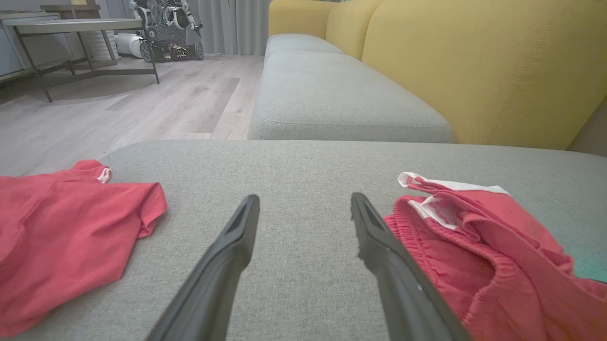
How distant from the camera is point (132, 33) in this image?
261.5cm

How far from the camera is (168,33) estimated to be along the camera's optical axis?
2.590 meters

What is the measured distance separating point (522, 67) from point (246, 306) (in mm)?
725

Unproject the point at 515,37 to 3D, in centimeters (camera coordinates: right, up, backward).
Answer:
(48.9, 33.3, -50.5)

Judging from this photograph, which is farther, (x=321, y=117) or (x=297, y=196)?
(x=321, y=117)

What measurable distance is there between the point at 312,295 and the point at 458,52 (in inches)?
32.11

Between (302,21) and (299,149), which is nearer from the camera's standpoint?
(299,149)

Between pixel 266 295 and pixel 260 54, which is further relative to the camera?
pixel 260 54

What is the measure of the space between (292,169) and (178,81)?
2.177 metres

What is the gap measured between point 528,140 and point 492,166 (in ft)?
1.260

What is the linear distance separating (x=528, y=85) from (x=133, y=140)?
1.474 m

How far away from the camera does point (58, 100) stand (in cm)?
148.4

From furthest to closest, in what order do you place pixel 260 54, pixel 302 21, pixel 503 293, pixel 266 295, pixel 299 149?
pixel 260 54, pixel 302 21, pixel 299 149, pixel 266 295, pixel 503 293

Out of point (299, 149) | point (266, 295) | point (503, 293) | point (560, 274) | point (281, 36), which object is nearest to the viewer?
point (560, 274)

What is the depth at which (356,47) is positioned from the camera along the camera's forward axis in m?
1.502

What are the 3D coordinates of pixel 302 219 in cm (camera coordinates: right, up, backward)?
(-0.1, -4.0, -23.8)

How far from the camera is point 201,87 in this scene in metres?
1.876

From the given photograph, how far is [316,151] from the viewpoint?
0.372 meters

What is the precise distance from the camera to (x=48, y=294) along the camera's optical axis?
148 millimetres

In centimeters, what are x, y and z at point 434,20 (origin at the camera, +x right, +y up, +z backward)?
(45.6, 56.0, -78.1)

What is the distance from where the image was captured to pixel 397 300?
2.50 inches

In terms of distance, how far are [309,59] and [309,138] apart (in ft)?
2.291

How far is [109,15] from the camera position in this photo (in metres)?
2.826
